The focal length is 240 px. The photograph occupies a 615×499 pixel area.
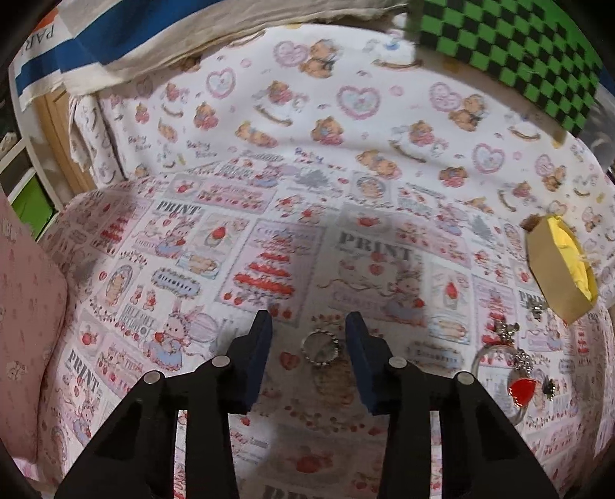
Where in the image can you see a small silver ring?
(321, 346)

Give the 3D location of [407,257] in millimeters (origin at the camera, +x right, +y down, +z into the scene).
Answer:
(72, 1, 156)

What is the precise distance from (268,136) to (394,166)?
0.425 feet

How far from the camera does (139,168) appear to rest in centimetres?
26.7

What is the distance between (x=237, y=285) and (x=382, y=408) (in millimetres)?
110

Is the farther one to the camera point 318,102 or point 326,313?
point 318,102

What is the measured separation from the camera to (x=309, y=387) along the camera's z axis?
0.352 feet

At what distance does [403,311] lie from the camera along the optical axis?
131 mm

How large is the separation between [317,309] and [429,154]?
169mm

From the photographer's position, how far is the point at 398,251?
0.159 metres

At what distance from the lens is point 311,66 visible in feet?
0.485

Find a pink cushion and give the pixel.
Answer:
(27,326)

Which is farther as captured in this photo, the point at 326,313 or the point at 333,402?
the point at 326,313

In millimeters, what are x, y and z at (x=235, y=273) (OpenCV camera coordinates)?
(-46, 11, 148)

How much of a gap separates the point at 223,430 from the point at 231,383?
0.067 feet

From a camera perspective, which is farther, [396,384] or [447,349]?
[447,349]

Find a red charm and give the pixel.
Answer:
(522,391)

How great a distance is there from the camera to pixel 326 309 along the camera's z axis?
132mm

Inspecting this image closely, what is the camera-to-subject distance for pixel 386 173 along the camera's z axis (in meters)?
0.216

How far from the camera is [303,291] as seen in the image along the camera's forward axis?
0.140 metres
